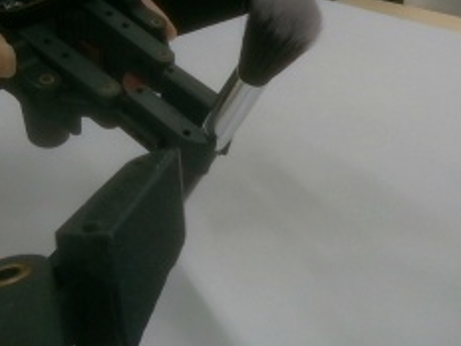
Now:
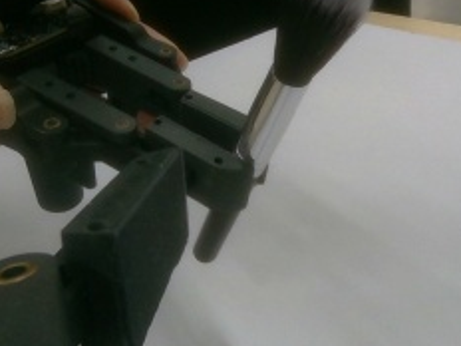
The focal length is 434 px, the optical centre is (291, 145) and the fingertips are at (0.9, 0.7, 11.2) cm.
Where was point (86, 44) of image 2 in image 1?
[84, 6]
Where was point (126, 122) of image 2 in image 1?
[112, 86]
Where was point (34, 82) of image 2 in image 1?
[34, 38]
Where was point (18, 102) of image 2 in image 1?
[19, 56]
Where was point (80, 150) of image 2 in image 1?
[70, 105]
